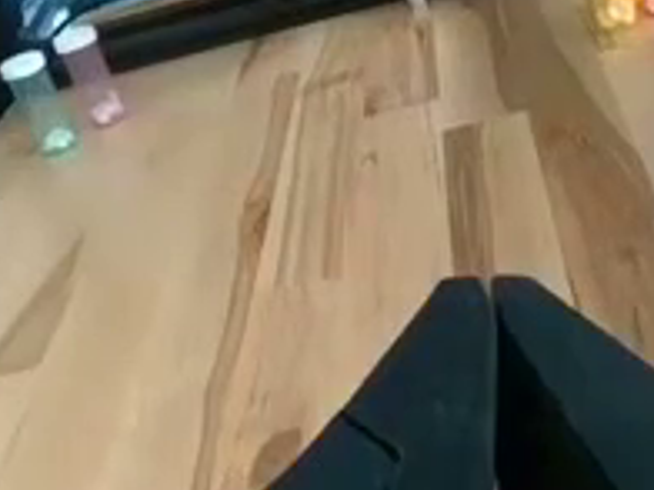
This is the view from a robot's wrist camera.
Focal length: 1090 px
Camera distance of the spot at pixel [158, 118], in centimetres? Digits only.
68
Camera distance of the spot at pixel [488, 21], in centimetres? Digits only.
65
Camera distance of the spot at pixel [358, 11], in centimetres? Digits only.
73
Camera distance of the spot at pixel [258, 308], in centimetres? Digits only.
46
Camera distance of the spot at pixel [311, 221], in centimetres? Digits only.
51
